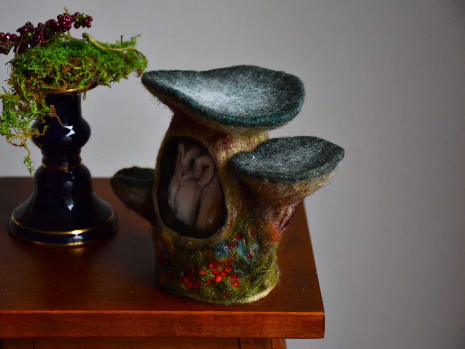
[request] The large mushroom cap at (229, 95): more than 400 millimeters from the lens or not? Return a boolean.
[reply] True
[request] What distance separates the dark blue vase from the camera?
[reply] 1020 millimeters.
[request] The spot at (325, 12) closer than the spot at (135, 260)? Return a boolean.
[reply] False
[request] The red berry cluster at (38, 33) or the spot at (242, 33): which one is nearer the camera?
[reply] The red berry cluster at (38, 33).
